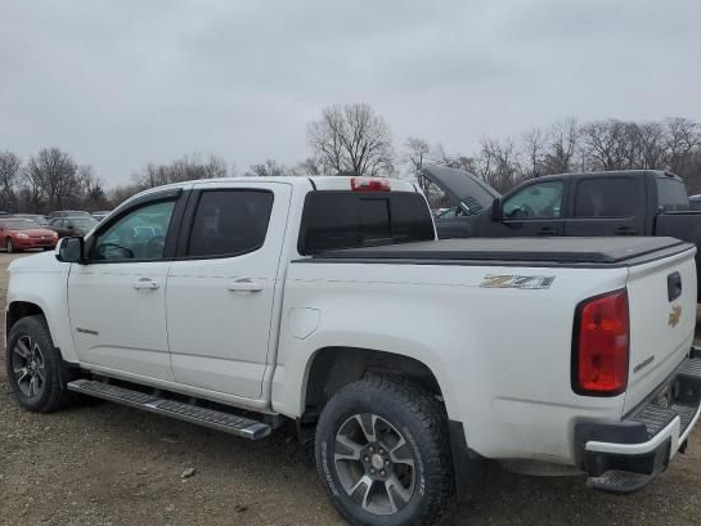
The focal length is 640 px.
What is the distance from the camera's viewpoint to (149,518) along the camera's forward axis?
11.4ft

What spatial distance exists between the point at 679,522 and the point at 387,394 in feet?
5.56

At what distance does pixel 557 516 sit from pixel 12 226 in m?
27.6

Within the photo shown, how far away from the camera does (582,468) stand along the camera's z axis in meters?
2.63

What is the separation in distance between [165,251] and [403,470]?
6.81 ft

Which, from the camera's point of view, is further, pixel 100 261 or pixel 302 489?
pixel 100 261

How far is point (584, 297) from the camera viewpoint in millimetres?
2516

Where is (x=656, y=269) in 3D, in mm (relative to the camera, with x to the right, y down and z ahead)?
(1407, 29, 2941)

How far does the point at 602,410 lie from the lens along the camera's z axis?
2.58 meters

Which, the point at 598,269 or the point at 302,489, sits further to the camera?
the point at 302,489

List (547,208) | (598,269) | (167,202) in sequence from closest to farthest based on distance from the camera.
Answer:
(598,269) → (167,202) → (547,208)

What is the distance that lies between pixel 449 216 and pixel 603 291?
664 cm

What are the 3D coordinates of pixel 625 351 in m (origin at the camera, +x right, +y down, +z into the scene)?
(1.11, 0.36, 2.59)

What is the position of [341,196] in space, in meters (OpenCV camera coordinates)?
(-0.06, -0.41, 3.91)

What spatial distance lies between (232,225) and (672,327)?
2500 mm

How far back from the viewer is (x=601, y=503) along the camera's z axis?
141 inches

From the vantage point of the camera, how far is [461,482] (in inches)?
115

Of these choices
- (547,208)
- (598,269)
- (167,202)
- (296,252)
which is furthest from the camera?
(547,208)

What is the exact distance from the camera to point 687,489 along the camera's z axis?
146 inches

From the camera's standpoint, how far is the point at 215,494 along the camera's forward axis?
3761 millimetres

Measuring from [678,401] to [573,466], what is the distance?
1.12m

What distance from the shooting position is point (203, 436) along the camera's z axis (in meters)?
4.66

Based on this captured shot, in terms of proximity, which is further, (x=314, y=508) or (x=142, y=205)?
(x=142, y=205)
